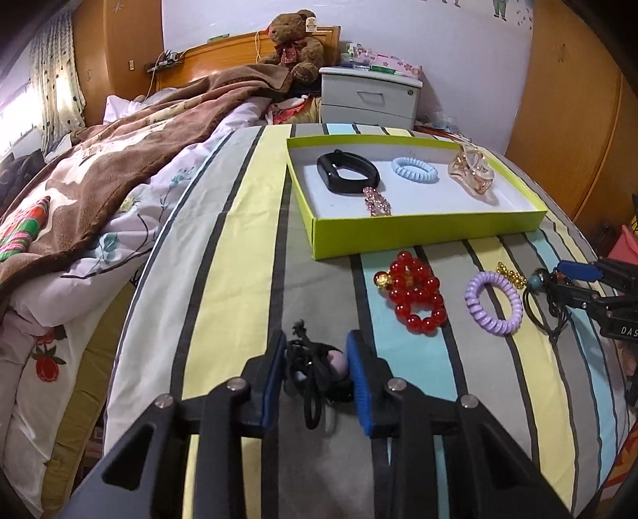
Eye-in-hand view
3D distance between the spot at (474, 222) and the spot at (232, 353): 20 centimetres
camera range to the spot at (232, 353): 12 centimetres
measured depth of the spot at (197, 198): 21 centimetres
